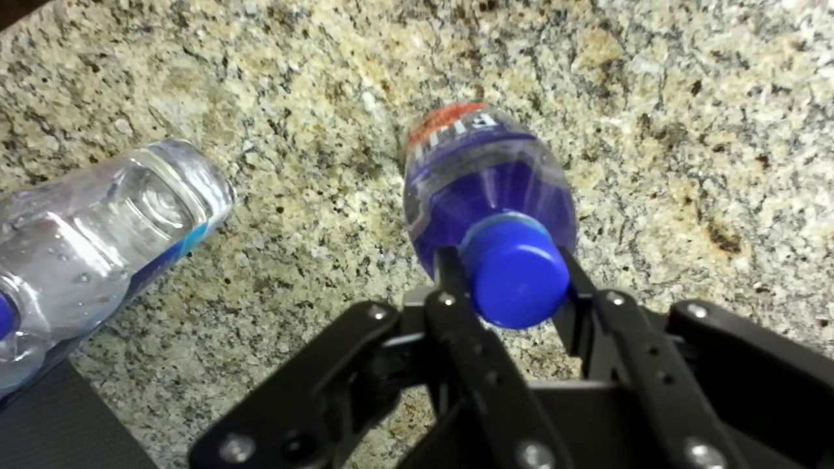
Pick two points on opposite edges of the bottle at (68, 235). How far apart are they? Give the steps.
Actual span ≈ 6.4 cm
Edge pixels: (29, 189), (125, 303)
Span in pixels = √((125 - 29)² + (303 - 189)²) = 149 px
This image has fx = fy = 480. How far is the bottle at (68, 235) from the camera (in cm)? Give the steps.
Depth = focal length × actual span / span in pixels = 480 × 6.4 / 149 = 20.6 cm
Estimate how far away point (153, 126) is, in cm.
31.6
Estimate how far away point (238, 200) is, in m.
0.332
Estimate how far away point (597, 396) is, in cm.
9.4
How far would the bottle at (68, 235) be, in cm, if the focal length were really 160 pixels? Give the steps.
Depth = focal length × actual span / span in pixels = 160 × 6.4 / 149 = 6.9 cm
